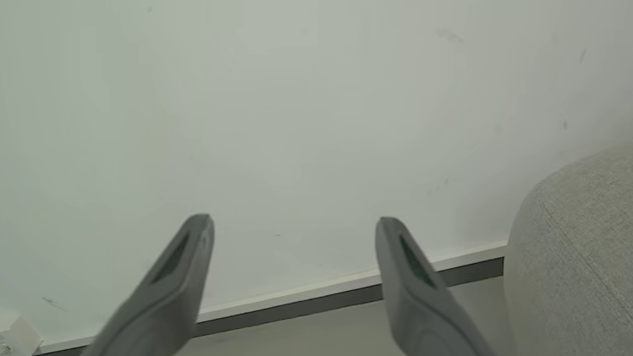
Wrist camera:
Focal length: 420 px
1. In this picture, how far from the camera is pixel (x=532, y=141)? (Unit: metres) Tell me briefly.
The camera is separated from pixel (x=532, y=141) by 0.628 metres.
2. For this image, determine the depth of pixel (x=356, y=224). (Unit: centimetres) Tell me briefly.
The depth of pixel (x=356, y=224) is 71.2 centimetres.
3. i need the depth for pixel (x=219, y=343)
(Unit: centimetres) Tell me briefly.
Looking through the camera, pixel (x=219, y=343) is about 83.4 centimetres away.
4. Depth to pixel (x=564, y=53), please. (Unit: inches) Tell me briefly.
From the lens, pixel (x=564, y=53) is about 22.4 inches away.
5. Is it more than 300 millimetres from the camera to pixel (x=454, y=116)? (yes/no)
Yes
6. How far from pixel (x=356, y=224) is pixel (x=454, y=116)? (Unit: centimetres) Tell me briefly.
The distance from pixel (x=454, y=116) to pixel (x=356, y=224) is 23.6 centimetres.
